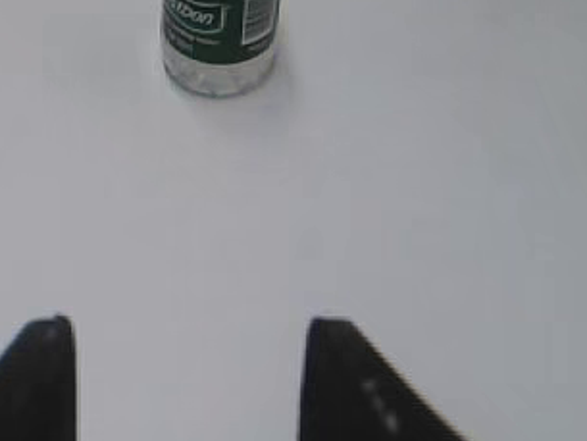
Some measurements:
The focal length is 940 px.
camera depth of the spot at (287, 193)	444 millimetres
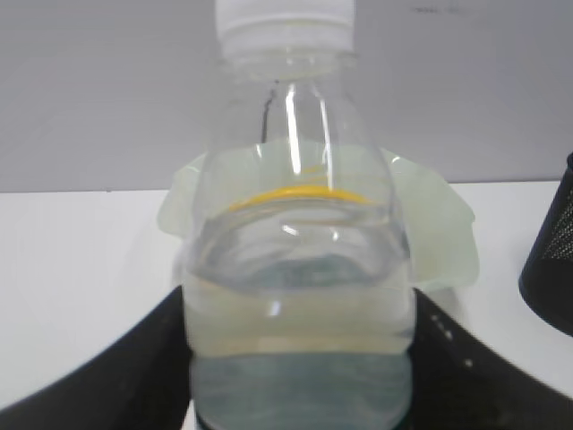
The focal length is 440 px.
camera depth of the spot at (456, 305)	302 millimetres
